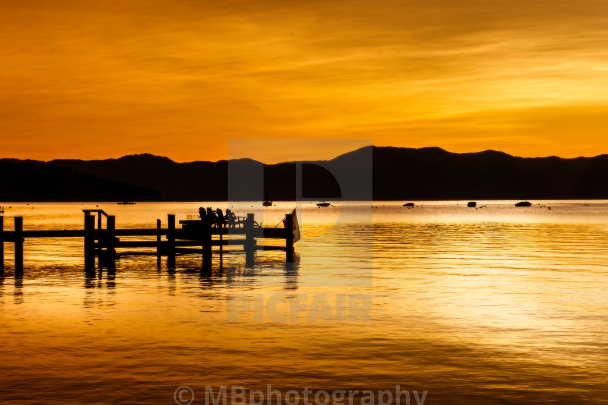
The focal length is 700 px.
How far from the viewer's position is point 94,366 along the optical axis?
14.9 meters

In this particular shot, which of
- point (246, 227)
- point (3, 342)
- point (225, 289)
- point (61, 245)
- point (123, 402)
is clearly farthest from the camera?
point (61, 245)

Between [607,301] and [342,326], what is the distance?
34.8ft

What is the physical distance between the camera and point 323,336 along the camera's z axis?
1829 cm

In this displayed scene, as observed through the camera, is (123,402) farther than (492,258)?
No

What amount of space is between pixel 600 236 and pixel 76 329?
5908 centimetres

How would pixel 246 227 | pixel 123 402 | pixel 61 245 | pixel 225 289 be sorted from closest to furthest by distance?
pixel 123 402 → pixel 225 289 → pixel 246 227 → pixel 61 245

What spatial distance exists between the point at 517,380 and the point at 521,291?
13.6 meters

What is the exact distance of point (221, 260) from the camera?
131 ft

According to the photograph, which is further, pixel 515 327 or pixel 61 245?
pixel 61 245

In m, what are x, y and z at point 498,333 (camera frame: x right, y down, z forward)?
(5.19, 3.50, 18.55)

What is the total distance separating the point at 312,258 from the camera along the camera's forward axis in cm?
4298

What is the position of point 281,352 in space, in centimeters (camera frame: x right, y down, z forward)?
(-53, 354, 1642)

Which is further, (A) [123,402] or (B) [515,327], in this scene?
(B) [515,327]

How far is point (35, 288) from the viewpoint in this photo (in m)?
27.9

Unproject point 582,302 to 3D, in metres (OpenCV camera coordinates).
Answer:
(9.65, 3.47, 24.16)

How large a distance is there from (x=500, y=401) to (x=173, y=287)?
59.9 ft

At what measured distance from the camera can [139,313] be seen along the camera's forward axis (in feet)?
71.3

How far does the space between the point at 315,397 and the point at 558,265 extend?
28336 millimetres

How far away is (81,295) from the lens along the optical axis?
2588 cm

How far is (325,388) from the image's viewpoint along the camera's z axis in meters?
13.3

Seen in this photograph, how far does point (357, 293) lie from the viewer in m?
26.4

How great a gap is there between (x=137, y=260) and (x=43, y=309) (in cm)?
2109
